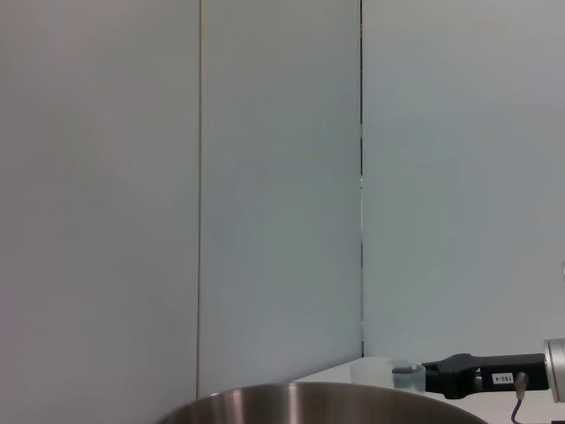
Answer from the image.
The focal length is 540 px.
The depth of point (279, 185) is 80 cm.
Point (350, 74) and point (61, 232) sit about 63 cm from each other.
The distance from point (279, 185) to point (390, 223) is 25 cm.
